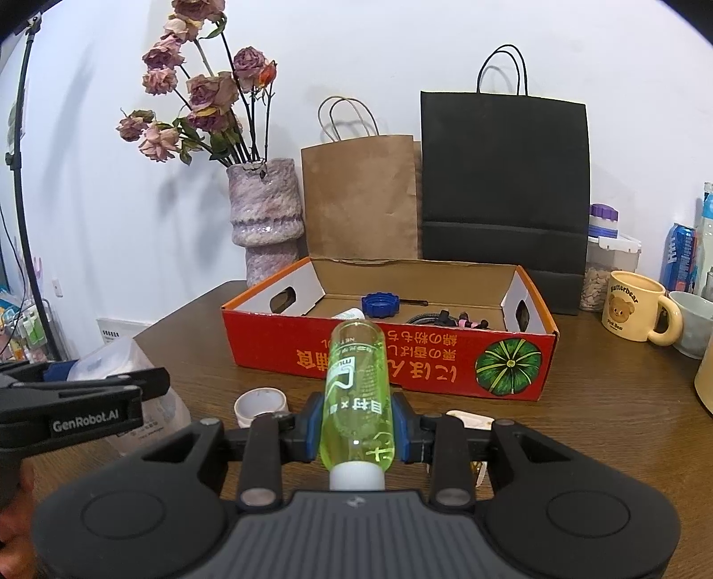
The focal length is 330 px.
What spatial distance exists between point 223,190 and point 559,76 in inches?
28.30

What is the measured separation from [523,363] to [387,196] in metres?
0.352

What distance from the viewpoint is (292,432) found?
9.4 centimetres

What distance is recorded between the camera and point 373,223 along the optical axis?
1.702 feet

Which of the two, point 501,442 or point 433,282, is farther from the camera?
point 433,282

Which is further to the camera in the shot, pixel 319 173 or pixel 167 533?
pixel 319 173

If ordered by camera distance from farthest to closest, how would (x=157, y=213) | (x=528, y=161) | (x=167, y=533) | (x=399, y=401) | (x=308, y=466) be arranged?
(x=157, y=213) → (x=528, y=161) → (x=308, y=466) → (x=399, y=401) → (x=167, y=533)

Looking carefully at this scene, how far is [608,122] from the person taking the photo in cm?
38.3

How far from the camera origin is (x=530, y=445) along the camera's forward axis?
76mm

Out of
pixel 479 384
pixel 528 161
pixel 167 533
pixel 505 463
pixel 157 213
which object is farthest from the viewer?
pixel 157 213

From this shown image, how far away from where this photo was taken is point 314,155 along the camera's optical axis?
53.0 cm

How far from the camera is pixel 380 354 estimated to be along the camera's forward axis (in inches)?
6.11

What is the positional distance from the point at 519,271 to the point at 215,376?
1.344ft

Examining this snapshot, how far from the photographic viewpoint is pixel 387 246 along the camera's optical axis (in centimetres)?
52.3

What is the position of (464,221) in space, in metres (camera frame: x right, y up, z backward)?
(0.153, 0.145, -0.443)

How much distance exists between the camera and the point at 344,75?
0.486 m

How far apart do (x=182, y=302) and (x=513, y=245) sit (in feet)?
2.651

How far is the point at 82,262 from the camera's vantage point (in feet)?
2.973

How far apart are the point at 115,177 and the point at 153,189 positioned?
199mm

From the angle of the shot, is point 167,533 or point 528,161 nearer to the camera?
point 167,533

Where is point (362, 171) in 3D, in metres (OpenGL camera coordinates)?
(0.007, 0.245, -0.502)

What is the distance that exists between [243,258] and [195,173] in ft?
0.798

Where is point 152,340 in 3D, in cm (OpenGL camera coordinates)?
(-31.6, -2.9, -43.9)
